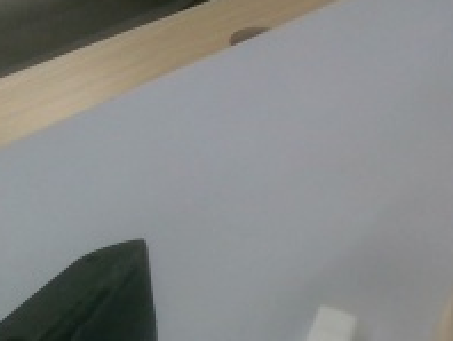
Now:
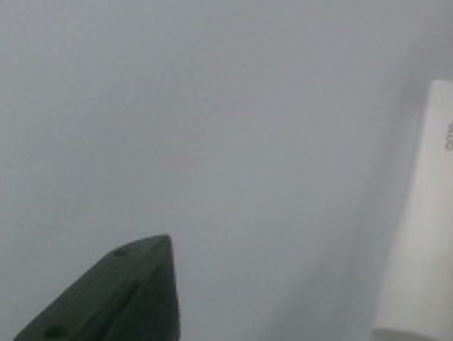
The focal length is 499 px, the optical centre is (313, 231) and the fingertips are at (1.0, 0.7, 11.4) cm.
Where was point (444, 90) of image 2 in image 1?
[327, 315]
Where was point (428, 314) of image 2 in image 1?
out of view
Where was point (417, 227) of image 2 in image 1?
out of view
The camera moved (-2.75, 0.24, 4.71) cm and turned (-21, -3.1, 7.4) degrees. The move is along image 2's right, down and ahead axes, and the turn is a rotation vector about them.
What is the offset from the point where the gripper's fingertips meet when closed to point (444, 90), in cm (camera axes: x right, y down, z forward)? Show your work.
In image 1: (327, 315)
Lens distortion: small
Corrected for the turn = (327, 315) rotated by (21, 3.1, -7.4) degrees = (353, 126)
Shift in x = 353 - 444 = -91 px
Pixels from centre = 353 - 313 = 40 px
Depth = (focal length * move right - pixels from centre * move ahead) / shift = (499 * (-2.75) - 40 * 4.71) / (-91) = (-1372.25 - 188.4) / (-91) = -1560.65 / (-91) = 17.2 cm
Right of the camera = (x - centre x) * depth / focal length = (444 - 313) * 17.2 / 499 = 4.5 cm
Down from the camera = (y - centre y) * depth / focal length = (90 - 231) * 17.2 / 499 = -4.9 cm
Offset = (right, down, depth) - fingertips = (4.5, -4.9, 17.2) - (1.0, 0.7, 11.4) = (3.5, -5.6, 5.8) cm
Would the fingertips close on that exact spot? no
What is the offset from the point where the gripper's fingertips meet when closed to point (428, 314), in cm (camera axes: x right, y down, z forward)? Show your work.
In image 1: out of view, so can't triangulate
Depth: about 14.3 cm
Right of the camera = (x - centre x) * depth / focal length = (428 - 313) * 14.3 / 499 = 3.3 cm
Down from the camera = (y - centre y) * depth / focal length = (314 - 231) * 14.3 / 499 = 2.4 cm
Offset = (right, down, depth) - fingertips = (3.3, 2.4, 14.3) - (1.0, 0.7, 11.4) = (2.3, 1.7, 2.9) cm
Would the fingertips close on that exact spot? no
